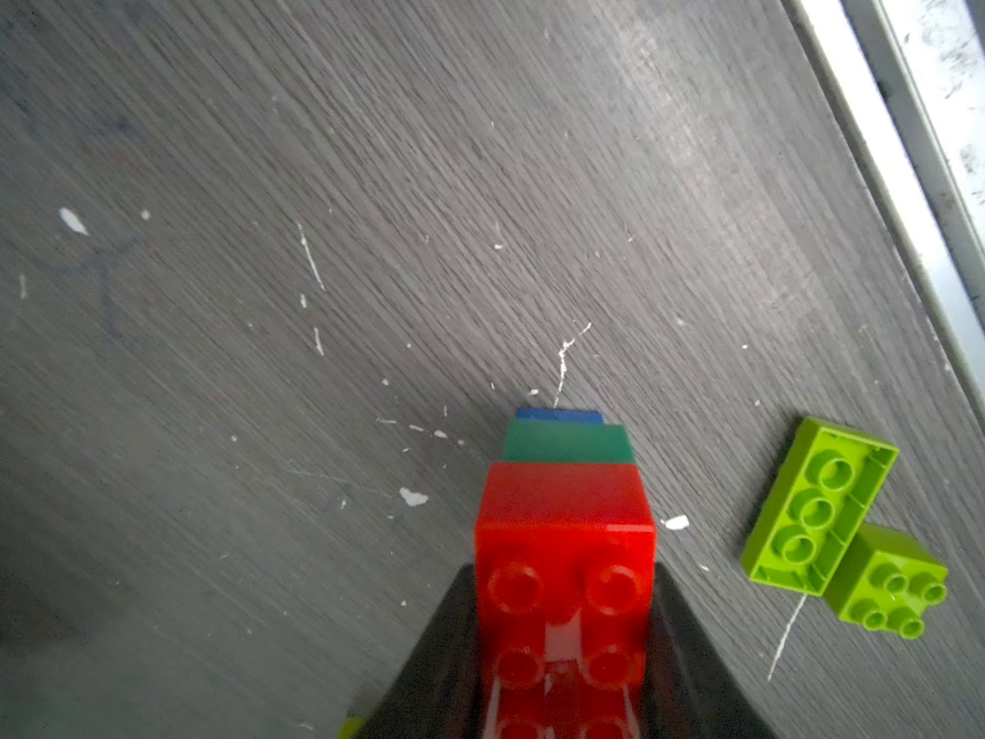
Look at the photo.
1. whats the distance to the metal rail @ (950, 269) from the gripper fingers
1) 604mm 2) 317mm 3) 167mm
3
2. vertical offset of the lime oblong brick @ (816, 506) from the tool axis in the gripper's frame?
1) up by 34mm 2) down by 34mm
2
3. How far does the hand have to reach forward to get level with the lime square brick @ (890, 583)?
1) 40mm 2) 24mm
1
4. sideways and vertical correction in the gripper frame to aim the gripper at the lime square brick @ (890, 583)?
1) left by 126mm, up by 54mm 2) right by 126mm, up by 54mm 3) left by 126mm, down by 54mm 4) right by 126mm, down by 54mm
4
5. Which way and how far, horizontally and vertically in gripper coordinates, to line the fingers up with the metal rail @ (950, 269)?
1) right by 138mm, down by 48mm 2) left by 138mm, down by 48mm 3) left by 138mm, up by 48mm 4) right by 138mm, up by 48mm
4
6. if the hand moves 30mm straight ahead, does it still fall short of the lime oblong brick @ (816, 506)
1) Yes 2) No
1
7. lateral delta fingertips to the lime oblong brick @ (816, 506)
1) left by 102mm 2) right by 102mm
2
